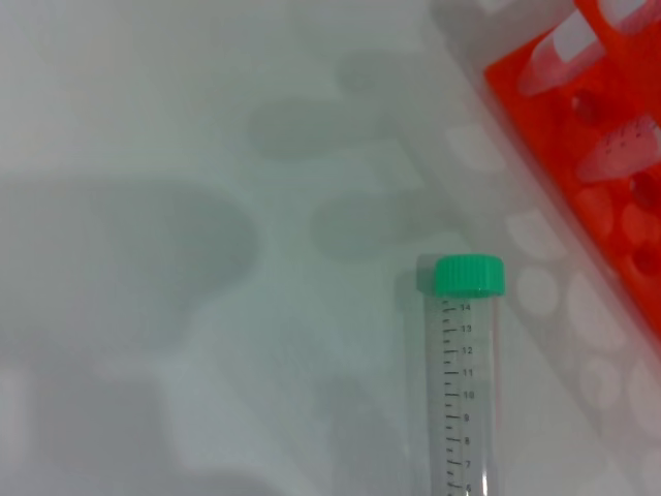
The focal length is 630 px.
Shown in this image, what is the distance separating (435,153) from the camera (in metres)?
0.207

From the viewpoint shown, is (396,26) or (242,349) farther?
(396,26)

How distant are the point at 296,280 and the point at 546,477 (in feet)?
0.321

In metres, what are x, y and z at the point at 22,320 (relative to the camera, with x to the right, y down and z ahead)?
(-0.075, 0.018, 0.159)

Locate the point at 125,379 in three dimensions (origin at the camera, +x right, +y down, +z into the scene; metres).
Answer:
(-0.051, 0.033, 0.164)

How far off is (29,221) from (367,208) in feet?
0.311

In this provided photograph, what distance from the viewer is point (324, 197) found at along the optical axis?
0.192 metres

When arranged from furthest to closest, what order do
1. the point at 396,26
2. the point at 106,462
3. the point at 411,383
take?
1. the point at 396,26
2. the point at 411,383
3. the point at 106,462

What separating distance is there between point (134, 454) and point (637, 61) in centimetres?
16.7

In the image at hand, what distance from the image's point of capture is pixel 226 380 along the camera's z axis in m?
0.171

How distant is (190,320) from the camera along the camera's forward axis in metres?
0.172

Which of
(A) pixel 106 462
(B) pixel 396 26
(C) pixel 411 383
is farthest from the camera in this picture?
(B) pixel 396 26

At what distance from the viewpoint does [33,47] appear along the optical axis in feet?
0.572

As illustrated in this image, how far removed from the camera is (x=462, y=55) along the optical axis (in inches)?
8.57

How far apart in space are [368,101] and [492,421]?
0.346 ft

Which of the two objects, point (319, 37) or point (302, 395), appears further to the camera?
point (319, 37)

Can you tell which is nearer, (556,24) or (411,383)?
(411,383)

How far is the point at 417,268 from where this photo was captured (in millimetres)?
196

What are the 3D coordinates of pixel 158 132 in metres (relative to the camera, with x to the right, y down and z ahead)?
(-0.047, -0.034, 0.180)

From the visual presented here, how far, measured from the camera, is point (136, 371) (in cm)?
16.5

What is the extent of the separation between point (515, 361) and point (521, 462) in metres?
0.030

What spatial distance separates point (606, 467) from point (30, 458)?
168 mm

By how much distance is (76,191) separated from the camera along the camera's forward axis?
0.170m
